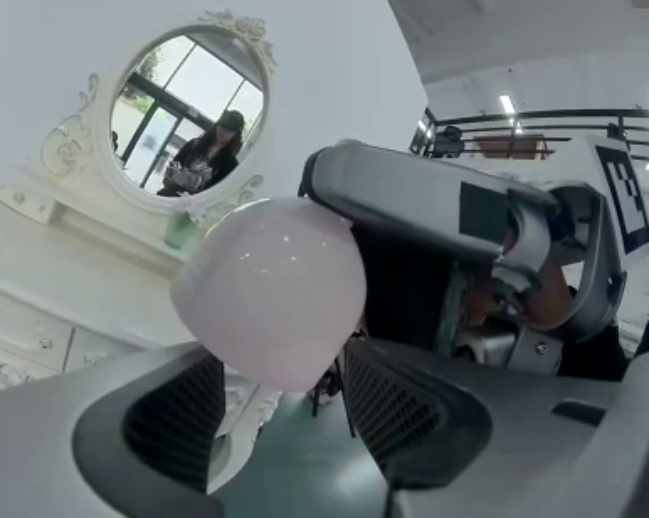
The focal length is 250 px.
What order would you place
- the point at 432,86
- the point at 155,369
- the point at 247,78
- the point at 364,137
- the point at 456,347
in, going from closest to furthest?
the point at 155,369
the point at 456,347
the point at 247,78
the point at 364,137
the point at 432,86

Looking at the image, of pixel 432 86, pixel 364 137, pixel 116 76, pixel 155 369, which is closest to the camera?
pixel 155 369

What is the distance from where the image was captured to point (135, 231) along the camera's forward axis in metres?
0.576

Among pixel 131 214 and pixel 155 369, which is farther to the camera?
pixel 131 214

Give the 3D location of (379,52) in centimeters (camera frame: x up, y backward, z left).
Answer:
(89.1, -88.8, -26.7)

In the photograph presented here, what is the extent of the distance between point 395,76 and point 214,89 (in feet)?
2.762

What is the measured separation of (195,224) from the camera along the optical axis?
649 millimetres

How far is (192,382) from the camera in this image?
74 millimetres

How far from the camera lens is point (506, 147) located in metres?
2.575

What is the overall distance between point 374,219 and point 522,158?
344.9cm

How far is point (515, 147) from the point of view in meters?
2.508

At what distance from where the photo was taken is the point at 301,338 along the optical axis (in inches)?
3.45

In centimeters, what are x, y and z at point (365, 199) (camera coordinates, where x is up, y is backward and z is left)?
(2.0, -8.6, -1.5)

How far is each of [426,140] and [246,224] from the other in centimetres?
439.3

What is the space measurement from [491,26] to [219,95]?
16.328ft

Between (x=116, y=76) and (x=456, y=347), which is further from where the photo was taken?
(x=116, y=76)

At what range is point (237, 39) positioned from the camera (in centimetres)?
57.3

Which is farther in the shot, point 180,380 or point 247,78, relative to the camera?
point 247,78

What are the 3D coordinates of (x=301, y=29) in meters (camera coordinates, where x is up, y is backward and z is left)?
(0.794, -0.660, 0.061)

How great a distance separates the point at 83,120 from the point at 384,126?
111.5 cm

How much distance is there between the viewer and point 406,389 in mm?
73

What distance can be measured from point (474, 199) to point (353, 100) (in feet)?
3.291

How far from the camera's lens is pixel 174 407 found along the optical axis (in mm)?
66
